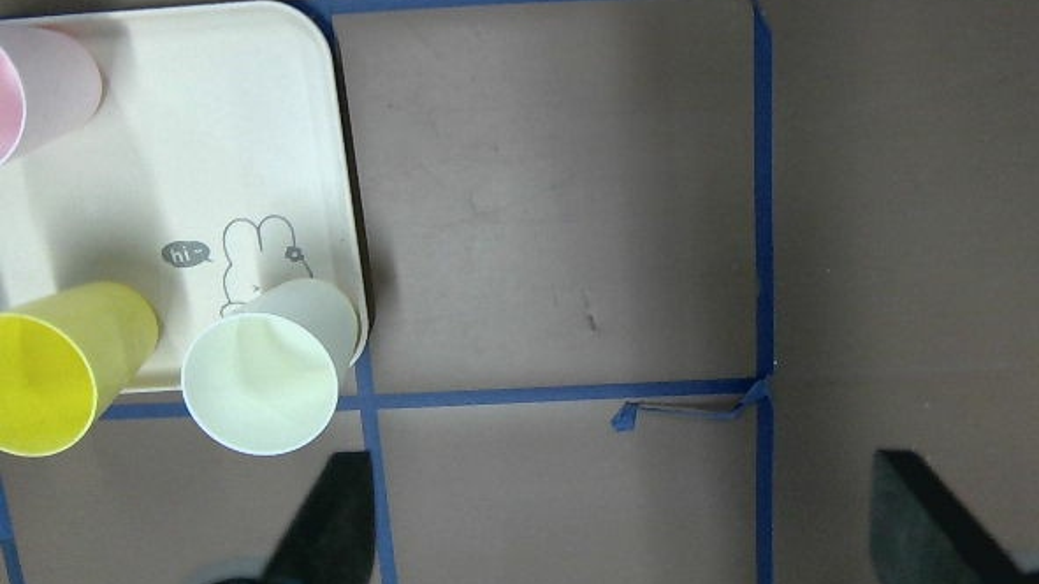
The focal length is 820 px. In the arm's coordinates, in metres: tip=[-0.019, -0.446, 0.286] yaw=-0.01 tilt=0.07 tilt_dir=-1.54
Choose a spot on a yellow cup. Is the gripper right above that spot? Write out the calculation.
Yellow cup: at (76, 345)
Going straight down, the gripper lands at: (590, 174)
Gap right in the image ≈ -0.253 m
Gap up in the image ≈ -0.064 m
Image right, in the arm's axes = (cos(yaw), sin(yaw)) = (cos(-0.01), sin(-0.01)) = (1.000, -0.010)
Image up, in the arm's axes = (-sin(yaw), cos(yaw)) = (0.010, 1.000)
Move = gap right × image right + gap up × image up = -0.253 × (1.000, -0.010) + (-0.064) × (0.010, 1.000) = (-0.254, -0.061) m
New position = tip + move = (-0.019, -0.446) + (-0.254, -0.061) = (-0.273, -0.507) m
Length of the move = √((-0.254)² + (-0.061)²) = 0.261 m
Lined up (within 0.02 m)? 0.261 ≥ 0.02, so no
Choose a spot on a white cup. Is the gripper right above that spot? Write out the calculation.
White cup: at (264, 368)
Going straight down, the gripper lands at: (590, 174)
Gap right in the image ≈ -0.192 m
Gap up in the image ≈ -0.108 m
Image right, in the arm's axes = (cos(yaw), sin(yaw)) = (cos(-0.01), sin(-0.01)) = (1.000, -0.010)
Image up, in the arm's axes = (-sin(yaw), cos(yaw)) = (0.010, 1.000)
Move = gap right × image right + gap up × image up = -0.192 × (1.000, -0.010) + (-0.108) × (0.010, 1.000) = (-0.193, -0.106) m
New position = tip + move = (-0.019, -0.446) + (-0.193, -0.106) = (-0.212, -0.552) m
Length of the move = √((-0.193)² + (-0.106)²) = 0.220 m
Lined up (within 0.02 m)? 0.220 ≥ 0.02, so no
